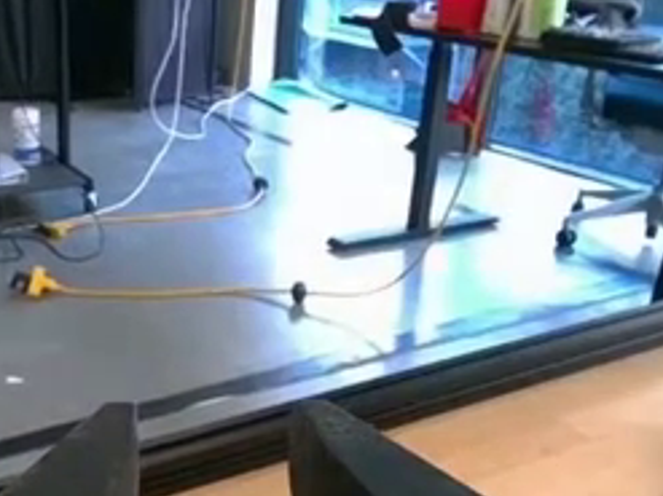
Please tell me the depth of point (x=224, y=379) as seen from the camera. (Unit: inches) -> Around 91.4 inches.
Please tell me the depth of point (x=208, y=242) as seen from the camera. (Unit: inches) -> Around 128.3 inches.
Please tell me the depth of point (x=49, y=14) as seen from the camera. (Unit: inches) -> Around 129.3 inches.
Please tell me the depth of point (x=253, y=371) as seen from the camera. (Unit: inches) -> Around 93.6 inches.
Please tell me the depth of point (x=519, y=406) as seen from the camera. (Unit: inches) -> Around 20.3 inches.
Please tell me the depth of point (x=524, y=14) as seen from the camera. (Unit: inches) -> Around 104.8 inches.
